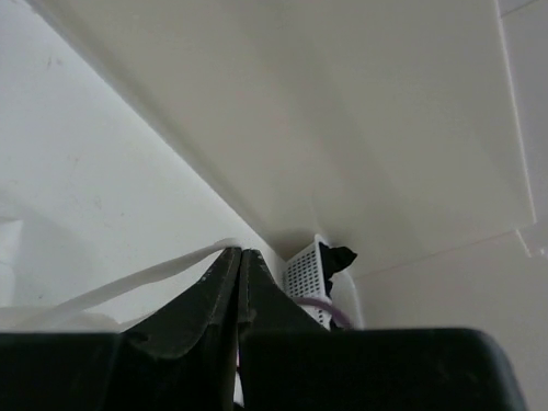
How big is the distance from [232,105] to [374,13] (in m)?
0.255

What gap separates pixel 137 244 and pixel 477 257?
79.9 cm

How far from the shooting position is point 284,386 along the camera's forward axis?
0.101 feet

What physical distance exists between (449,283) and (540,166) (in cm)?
32.2

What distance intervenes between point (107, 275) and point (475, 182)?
71.9 centimetres

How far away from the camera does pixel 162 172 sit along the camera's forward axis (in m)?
0.683

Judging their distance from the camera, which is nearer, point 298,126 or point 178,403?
point 178,403

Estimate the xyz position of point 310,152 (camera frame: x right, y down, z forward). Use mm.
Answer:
(67, -97, 794)

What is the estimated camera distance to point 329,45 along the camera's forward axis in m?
0.638

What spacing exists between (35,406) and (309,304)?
2.867 ft

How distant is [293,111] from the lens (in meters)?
0.723

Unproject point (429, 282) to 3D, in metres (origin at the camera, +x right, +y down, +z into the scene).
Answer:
(0.371, 0.184, 1.039)

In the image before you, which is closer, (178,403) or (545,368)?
(178,403)

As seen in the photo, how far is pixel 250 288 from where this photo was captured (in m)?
0.103

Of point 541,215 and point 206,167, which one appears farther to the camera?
point 541,215

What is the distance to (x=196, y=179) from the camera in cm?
77.9

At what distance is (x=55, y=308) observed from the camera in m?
0.412

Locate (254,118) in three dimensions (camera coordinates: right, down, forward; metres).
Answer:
(-0.033, -0.148, 0.731)

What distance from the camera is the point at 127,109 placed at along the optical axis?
0.657m

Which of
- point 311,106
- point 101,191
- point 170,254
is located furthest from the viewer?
point 311,106

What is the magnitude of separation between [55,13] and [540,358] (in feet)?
3.391

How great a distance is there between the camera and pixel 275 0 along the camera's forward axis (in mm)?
585

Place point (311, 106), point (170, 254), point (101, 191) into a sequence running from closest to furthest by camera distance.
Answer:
1. point (101, 191)
2. point (170, 254)
3. point (311, 106)
